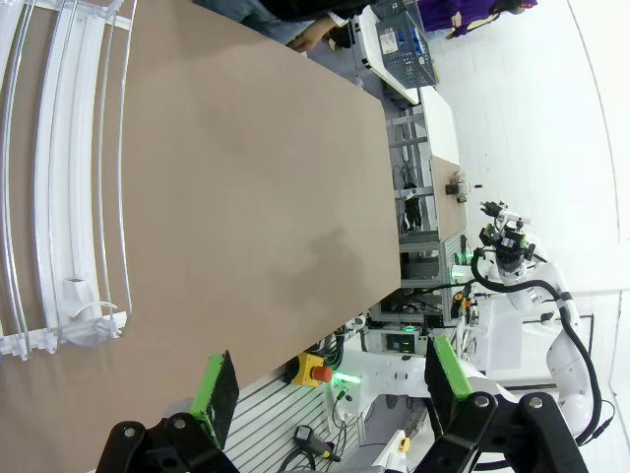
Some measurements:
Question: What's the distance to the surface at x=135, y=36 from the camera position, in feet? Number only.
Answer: 1.2

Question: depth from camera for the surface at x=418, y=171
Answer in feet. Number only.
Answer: 13.2

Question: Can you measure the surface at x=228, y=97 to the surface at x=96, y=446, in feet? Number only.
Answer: 1.7

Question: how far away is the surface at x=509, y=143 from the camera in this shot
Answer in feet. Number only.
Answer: 12.2

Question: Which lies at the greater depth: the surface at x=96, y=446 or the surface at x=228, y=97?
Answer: surface at x=228, y=97

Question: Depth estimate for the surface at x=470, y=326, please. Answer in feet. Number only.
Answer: 8.9

